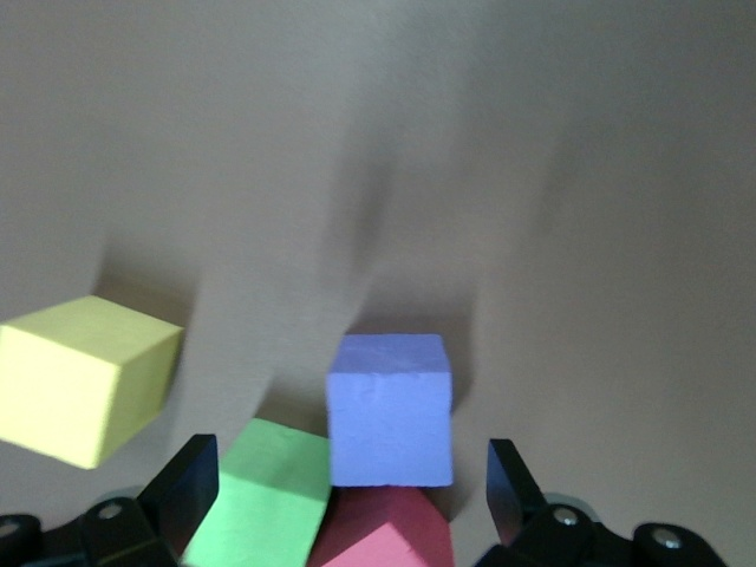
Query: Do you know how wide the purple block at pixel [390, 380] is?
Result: That'd be about 58 mm.
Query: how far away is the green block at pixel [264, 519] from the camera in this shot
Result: Close to 230 mm.
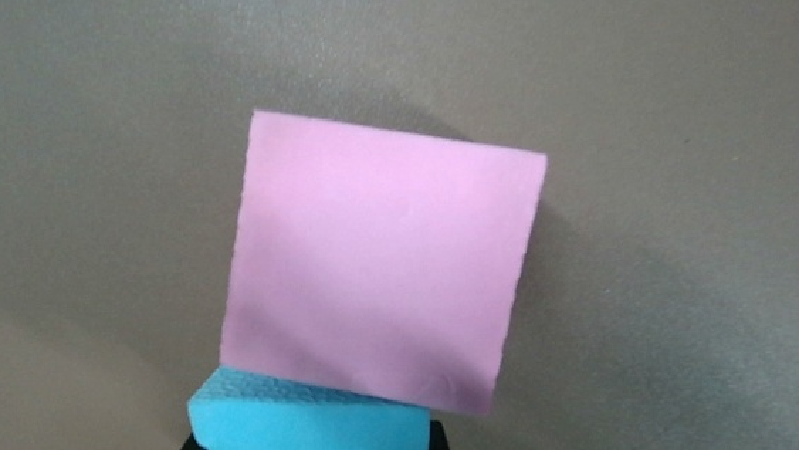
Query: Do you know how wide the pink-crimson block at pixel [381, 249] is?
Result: That'd be about 62 mm.
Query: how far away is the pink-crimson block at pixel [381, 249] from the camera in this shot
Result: Close to 120 mm.
